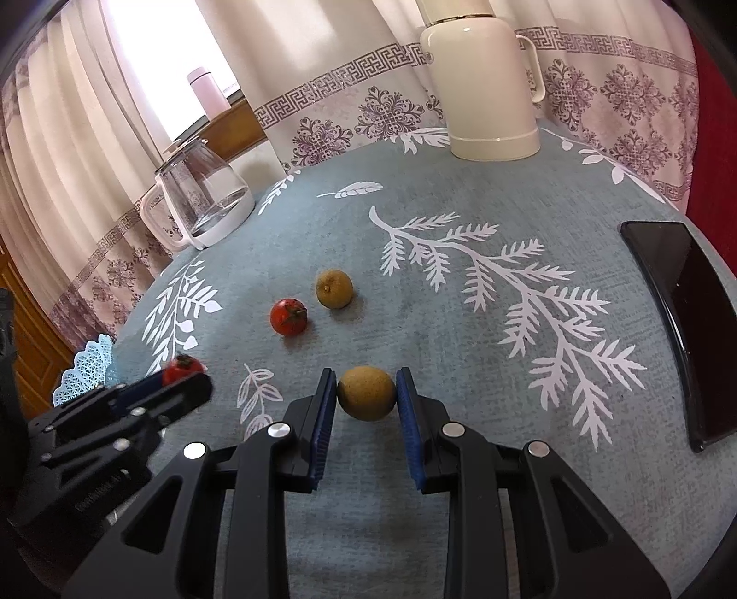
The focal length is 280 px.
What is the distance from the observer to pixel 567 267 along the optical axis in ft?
0.478

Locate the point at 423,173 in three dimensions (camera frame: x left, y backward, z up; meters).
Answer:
(-0.067, -0.304, 0.153)

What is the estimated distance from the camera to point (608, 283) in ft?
0.410

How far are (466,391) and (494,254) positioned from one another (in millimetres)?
101

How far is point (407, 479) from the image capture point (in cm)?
10.6

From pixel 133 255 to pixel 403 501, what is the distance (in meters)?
1.006

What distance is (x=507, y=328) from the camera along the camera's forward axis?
0.453 feet

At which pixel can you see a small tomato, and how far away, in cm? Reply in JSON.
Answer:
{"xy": [287, 316], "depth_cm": 18.9}

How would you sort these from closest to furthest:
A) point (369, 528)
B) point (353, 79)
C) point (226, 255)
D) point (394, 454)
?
1. point (369, 528)
2. point (394, 454)
3. point (226, 255)
4. point (353, 79)

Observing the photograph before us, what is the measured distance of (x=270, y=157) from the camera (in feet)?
1.901

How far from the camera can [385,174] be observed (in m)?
0.337

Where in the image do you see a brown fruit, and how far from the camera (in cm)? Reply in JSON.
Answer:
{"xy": [365, 393], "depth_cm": 11.2}

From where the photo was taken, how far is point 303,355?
0.184m

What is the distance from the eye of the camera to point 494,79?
0.209 meters

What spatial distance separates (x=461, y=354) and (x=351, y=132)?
1.751ft

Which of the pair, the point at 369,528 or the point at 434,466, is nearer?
the point at 434,466

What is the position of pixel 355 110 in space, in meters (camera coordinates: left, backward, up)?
(0.021, -0.473, 0.387)

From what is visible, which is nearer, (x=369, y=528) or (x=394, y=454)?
(x=369, y=528)

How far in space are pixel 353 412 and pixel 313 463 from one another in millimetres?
47
